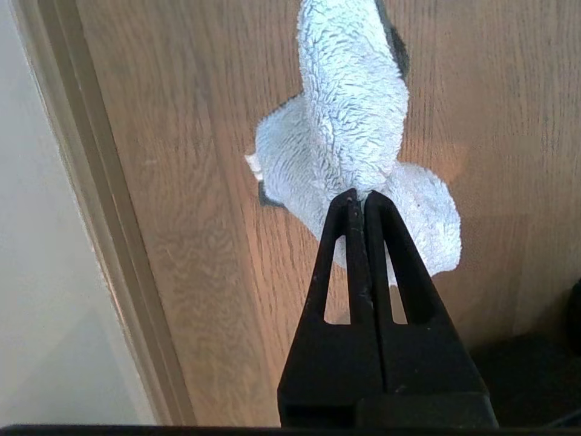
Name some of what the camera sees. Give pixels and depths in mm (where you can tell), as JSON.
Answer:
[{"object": "pale beige skirting board", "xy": [103, 199], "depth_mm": 457}, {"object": "small pale grey-green terry cloth", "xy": [351, 132]}]

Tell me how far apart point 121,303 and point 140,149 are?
0.186 metres

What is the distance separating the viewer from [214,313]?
0.564m

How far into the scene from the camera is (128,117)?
450mm

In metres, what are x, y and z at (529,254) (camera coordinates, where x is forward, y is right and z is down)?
(0.479, 0.308, 0.047)

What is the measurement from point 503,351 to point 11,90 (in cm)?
59.3

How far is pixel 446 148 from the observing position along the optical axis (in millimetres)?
438

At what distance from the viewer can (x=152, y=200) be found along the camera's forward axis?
1.619 ft

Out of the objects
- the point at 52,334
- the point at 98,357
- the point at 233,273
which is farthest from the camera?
the point at 233,273

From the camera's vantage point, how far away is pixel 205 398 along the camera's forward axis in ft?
2.076

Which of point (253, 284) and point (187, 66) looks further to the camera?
point (253, 284)

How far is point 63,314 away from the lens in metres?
0.408

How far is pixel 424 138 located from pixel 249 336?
0.365 m

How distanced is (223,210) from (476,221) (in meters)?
0.314

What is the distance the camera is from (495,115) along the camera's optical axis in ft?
1.379

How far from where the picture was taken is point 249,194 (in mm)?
486

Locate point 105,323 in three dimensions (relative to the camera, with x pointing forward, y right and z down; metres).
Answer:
(0.472, -0.212, 0.122)

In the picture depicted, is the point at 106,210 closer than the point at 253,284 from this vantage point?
Yes
